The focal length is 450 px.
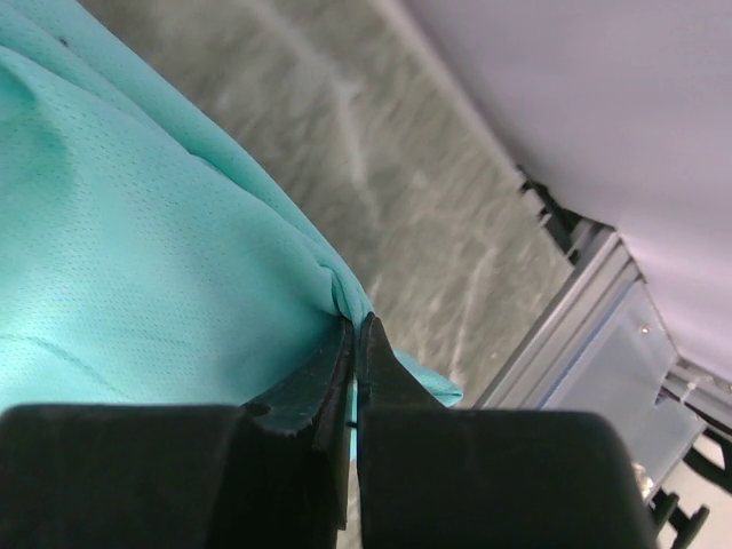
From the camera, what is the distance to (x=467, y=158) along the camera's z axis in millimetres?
221

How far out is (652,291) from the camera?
0.375 m

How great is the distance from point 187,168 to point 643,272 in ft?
1.140

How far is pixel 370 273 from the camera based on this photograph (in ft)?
0.717

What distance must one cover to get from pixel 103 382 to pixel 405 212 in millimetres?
140

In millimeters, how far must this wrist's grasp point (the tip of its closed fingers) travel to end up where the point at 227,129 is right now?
84

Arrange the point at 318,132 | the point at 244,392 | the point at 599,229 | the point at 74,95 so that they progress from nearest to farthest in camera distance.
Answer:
the point at 74,95 < the point at 244,392 < the point at 318,132 < the point at 599,229

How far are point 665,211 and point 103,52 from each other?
25.9 cm

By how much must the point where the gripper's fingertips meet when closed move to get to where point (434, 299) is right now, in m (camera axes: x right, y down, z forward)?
(0.038, -0.004, 0.100)

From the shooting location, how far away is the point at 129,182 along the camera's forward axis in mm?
130

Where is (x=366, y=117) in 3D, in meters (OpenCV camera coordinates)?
(-0.004, -0.064, 0.185)

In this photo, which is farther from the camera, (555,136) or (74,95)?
(555,136)

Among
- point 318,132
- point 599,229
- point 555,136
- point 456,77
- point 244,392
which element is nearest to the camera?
point 244,392

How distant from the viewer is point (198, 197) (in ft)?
0.441

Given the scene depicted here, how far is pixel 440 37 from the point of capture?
0.627 ft

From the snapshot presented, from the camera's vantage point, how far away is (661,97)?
0.164 metres

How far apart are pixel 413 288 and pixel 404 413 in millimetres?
205

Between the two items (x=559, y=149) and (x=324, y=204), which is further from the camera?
(x=559, y=149)

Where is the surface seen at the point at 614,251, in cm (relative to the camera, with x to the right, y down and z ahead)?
(17.7, -1.6, 32.9)

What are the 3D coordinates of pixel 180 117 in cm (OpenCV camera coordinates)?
(-5.6, -4.5, 12.9)

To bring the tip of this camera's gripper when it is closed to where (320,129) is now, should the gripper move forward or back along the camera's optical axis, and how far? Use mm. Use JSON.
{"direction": "forward", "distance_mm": 28}

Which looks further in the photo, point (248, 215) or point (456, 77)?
point (456, 77)

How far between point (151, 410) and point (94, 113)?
119 millimetres

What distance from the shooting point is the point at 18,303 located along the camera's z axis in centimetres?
13.0

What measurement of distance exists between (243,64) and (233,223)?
0.192 ft

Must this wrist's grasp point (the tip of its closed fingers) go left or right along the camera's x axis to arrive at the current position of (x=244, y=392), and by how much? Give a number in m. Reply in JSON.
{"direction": "left", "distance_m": 0.041}

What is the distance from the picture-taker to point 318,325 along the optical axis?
0.155m
